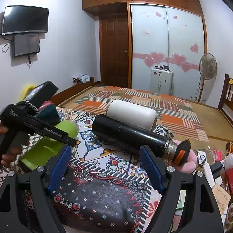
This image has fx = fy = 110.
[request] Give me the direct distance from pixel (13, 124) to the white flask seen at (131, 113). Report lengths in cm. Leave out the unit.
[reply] 25.6
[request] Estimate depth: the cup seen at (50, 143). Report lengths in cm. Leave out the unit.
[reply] 17.5
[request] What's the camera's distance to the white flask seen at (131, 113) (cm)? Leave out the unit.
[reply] 28.1
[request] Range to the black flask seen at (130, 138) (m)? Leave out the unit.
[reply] 0.230
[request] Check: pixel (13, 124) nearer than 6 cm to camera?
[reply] no
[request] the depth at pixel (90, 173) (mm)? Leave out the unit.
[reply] 197
